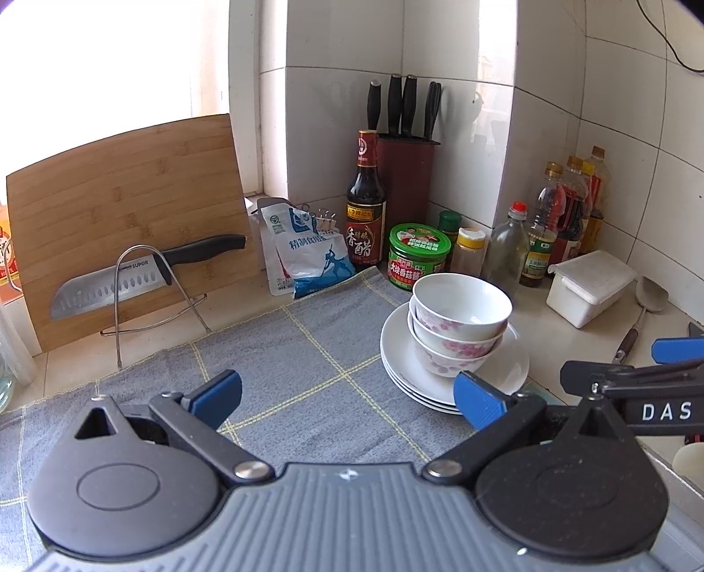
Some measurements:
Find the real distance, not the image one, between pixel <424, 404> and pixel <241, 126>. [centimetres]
About 54.8 cm.
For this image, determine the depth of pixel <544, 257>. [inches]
About 20.6 in.
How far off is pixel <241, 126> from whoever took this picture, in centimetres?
About 52.9 cm.
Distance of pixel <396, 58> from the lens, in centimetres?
About 52.4 cm.
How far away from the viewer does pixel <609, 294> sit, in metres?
About 0.415 m.
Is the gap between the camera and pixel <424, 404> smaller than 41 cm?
Yep.
